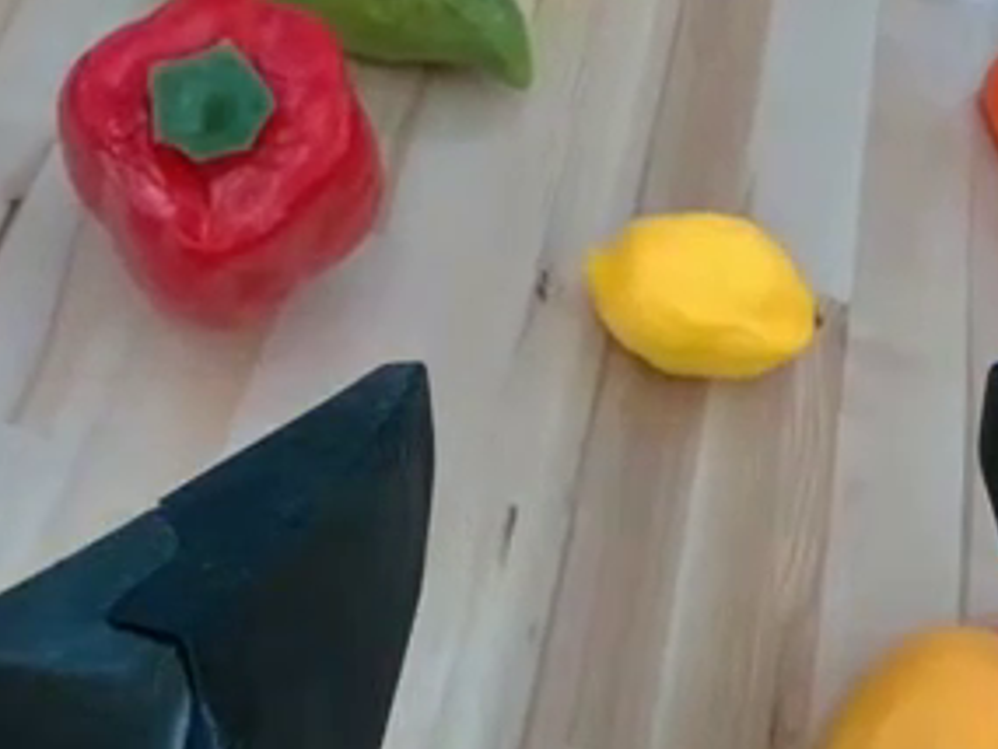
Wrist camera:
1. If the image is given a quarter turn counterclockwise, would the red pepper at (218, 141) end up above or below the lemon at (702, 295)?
below
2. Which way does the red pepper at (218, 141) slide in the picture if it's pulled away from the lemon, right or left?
left
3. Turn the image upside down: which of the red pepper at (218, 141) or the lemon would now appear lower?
the red pepper
